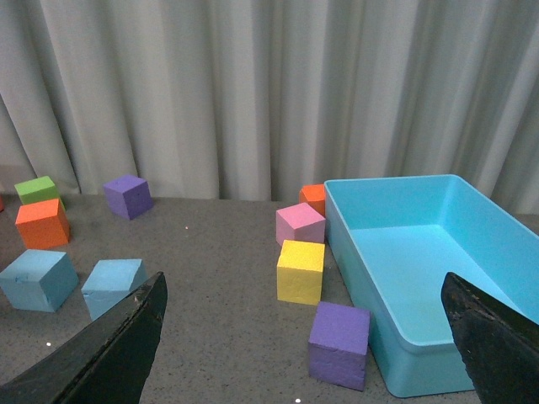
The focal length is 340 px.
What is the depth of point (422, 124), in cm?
66.1
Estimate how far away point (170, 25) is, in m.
0.536
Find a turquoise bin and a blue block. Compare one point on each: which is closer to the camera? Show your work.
Turquoise bin: at (401, 231), depth ≈ 60.0 cm
Blue block: at (40, 279), depth ≈ 41.9 cm
Depths: 41.9 < 60.0
Closer to the camera: blue block
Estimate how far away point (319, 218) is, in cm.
52.6
